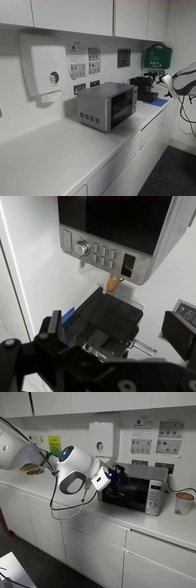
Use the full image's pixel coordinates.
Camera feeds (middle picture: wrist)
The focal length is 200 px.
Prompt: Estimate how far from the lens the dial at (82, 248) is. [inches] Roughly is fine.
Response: 18 in

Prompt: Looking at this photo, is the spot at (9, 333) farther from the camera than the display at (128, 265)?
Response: Yep

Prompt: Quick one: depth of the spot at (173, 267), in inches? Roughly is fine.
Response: 34 in

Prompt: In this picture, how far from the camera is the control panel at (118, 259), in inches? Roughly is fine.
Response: 17 in

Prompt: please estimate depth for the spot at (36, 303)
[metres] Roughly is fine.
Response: 0.60 m

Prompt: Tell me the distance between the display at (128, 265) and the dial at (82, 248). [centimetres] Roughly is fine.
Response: 12 cm

